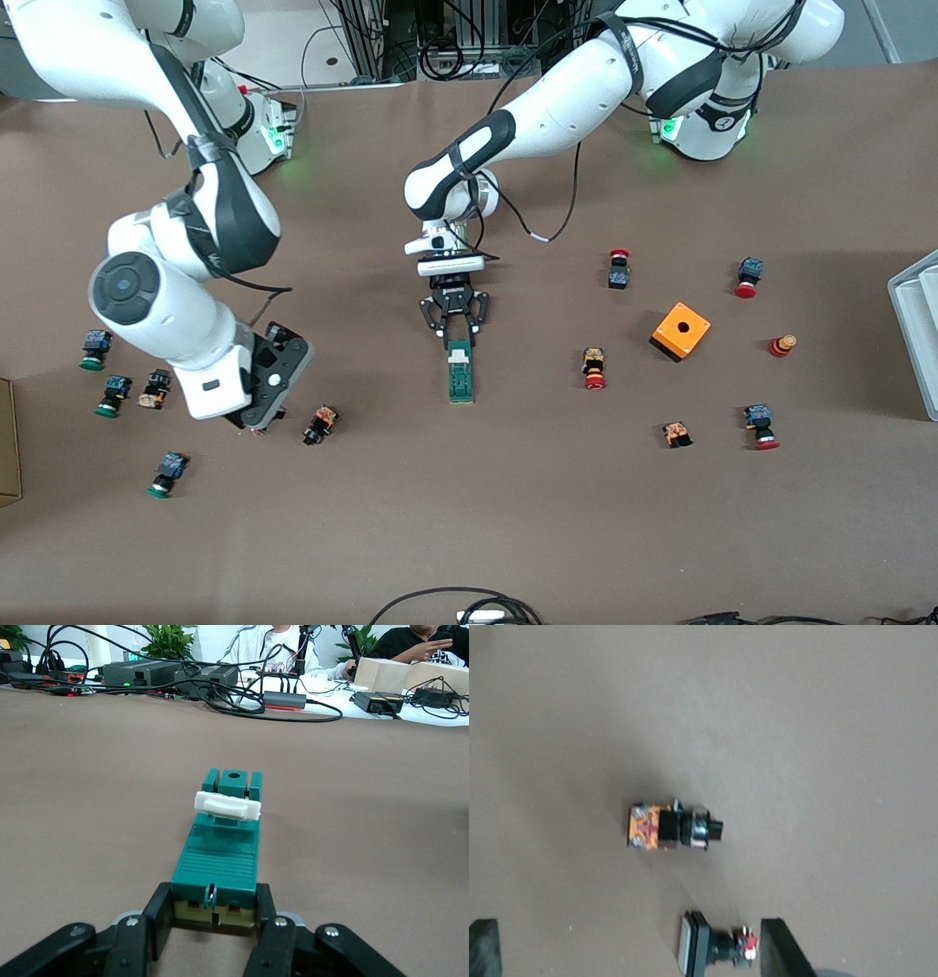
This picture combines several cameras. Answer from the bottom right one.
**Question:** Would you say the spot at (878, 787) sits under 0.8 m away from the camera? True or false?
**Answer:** true

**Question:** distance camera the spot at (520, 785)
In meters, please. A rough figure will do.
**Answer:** 0.38 m

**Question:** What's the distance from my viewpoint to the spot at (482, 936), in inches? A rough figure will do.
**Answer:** 5 in

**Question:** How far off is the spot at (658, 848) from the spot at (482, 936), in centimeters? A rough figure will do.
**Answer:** 24 cm

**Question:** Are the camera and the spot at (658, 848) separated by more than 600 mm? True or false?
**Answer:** false

